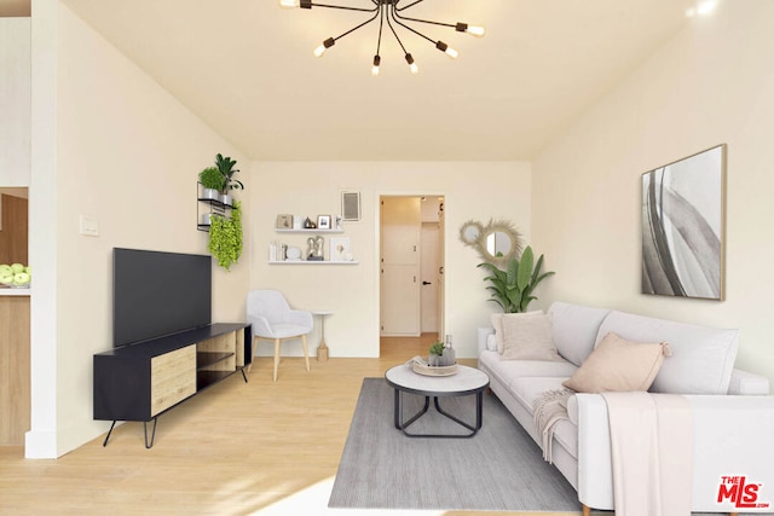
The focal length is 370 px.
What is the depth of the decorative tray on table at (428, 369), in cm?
269.0
